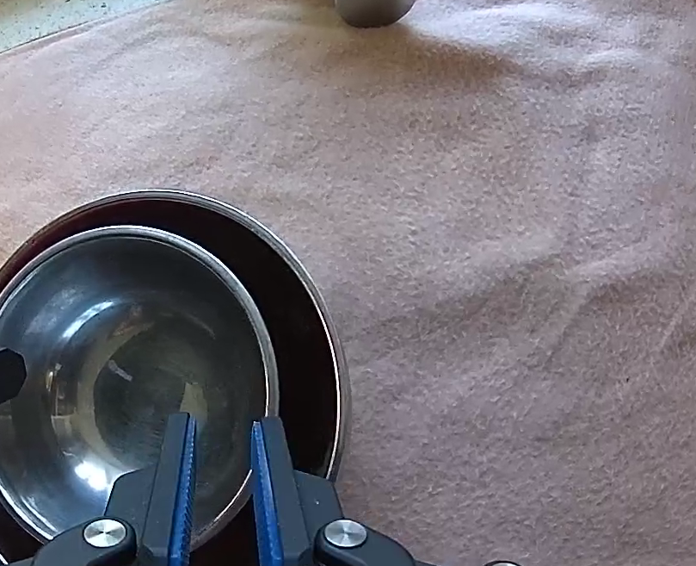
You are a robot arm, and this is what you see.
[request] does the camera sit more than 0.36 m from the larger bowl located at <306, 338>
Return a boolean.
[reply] false
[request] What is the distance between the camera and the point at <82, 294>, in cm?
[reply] Maybe 16.4 cm.
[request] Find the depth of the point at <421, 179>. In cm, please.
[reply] I'd say 23.5 cm.
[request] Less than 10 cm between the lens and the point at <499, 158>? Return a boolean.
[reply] false
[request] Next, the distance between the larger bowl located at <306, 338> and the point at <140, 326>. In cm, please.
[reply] I'd say 6.4 cm.
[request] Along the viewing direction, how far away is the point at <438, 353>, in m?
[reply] 0.212 m or so.
